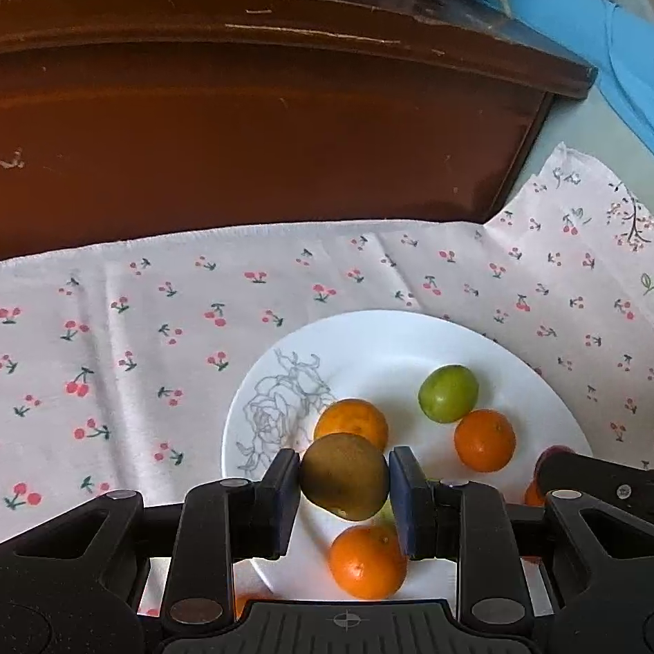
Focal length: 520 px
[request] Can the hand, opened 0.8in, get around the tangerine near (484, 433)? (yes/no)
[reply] No.
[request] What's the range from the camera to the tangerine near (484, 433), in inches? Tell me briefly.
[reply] Around 9.8in.
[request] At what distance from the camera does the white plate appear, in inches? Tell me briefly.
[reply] 11.5in or so.
